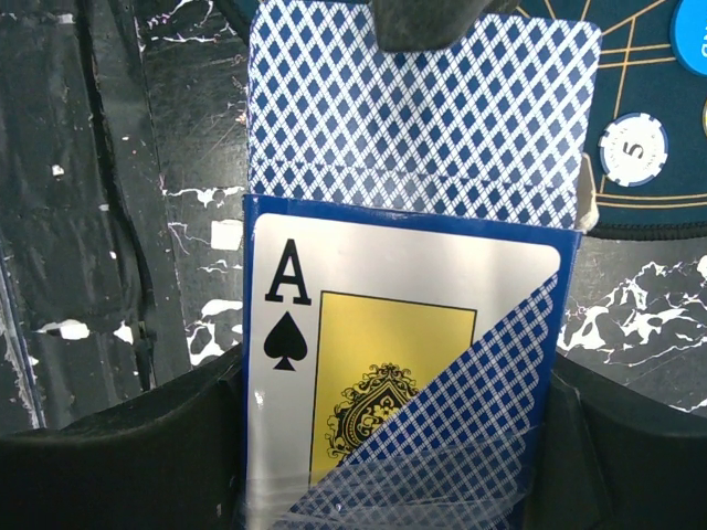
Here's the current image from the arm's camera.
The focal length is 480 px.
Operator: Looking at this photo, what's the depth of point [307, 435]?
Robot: About 10.0 cm
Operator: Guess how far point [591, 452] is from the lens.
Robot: About 7.0 cm
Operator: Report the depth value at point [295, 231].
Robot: About 9.3 cm
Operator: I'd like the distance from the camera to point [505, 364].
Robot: About 9.1 cm
